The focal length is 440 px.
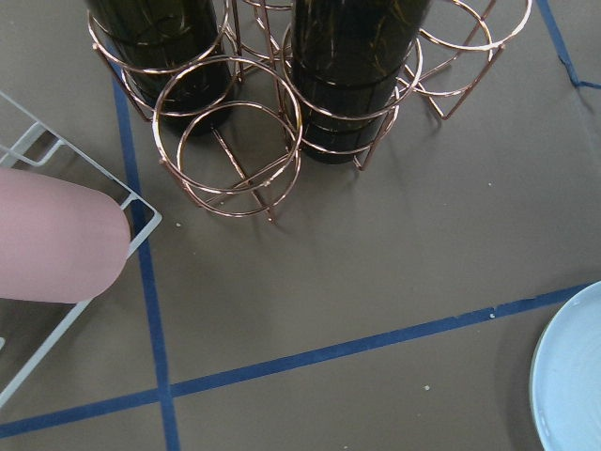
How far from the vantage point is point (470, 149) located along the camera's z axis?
38.1 centimetres

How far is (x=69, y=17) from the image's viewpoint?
39.2 cm

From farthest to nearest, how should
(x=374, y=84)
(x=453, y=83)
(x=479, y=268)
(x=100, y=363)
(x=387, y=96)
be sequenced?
1. (x=453, y=83)
2. (x=479, y=268)
3. (x=100, y=363)
4. (x=387, y=96)
5. (x=374, y=84)

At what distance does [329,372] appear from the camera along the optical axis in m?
0.340

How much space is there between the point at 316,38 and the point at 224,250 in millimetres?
187

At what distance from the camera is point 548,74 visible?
399 millimetres

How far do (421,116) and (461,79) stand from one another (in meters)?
0.054

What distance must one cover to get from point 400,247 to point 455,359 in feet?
0.321

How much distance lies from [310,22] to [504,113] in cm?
24.5

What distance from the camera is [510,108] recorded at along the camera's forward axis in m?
0.391

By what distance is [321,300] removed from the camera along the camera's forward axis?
0.351m

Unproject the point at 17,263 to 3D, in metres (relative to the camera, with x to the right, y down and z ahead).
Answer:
(-0.142, 0.018, 0.218)

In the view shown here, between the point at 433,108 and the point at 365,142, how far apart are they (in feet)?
0.323

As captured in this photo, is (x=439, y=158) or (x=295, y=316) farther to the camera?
(x=439, y=158)

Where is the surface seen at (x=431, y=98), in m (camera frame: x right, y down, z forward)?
(0.116, -0.116, 0.389)

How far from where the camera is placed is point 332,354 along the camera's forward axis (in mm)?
342

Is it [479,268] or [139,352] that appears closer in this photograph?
[139,352]

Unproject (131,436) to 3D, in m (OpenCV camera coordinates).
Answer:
(-0.126, 0.155, 0.325)

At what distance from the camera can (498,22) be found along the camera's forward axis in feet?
1.338

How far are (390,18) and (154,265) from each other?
0.826 ft

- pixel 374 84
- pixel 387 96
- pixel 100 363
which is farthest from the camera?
pixel 100 363

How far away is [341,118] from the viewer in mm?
279

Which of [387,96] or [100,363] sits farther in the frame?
[100,363]
